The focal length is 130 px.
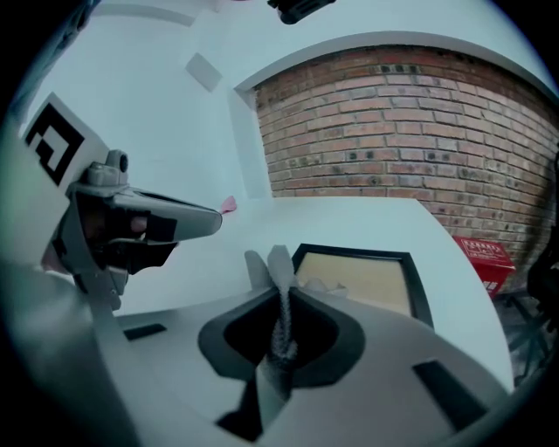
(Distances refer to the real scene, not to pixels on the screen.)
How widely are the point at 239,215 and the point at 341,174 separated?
51.4 cm

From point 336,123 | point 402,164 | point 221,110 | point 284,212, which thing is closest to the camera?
point 284,212

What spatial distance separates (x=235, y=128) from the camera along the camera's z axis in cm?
59.6

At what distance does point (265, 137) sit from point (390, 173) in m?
0.716

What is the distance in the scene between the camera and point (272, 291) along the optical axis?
0.307 feet

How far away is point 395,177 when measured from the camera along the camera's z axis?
18.77 inches

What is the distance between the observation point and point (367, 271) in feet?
0.433

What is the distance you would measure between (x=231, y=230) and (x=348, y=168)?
58.0cm

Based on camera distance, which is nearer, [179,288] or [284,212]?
[179,288]

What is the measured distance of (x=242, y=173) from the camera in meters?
0.675

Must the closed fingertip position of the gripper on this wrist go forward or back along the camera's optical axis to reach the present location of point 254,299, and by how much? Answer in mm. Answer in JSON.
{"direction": "back", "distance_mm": 28}

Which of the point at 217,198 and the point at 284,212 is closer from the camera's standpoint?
the point at 284,212

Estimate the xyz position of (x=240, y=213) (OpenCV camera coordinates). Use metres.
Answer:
(-0.165, -0.033, 0.475)

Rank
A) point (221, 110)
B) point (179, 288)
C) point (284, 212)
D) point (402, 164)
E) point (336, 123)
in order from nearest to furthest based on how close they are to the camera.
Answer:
point (179, 288), point (284, 212), point (402, 164), point (336, 123), point (221, 110)

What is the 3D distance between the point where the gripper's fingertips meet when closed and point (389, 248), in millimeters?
174

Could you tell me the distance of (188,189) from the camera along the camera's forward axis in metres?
0.572

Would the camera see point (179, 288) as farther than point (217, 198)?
No

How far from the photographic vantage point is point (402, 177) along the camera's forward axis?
459 mm

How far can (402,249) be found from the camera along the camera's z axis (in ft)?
0.507

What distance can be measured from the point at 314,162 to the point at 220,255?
24.59 inches

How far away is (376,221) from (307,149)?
21.71 inches

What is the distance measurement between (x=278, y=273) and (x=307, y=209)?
295 mm

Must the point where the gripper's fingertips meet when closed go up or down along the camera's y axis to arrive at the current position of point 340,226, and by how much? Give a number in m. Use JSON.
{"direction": "up", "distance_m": 0.044}

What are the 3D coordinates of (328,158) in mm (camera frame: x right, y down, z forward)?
(220, -320, 602)

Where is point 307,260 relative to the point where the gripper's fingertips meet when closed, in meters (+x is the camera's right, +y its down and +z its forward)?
(0.037, -0.001, 0.066)

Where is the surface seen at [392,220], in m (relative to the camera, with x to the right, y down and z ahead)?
(0.228, -0.004, 0.233)

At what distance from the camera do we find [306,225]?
287 millimetres
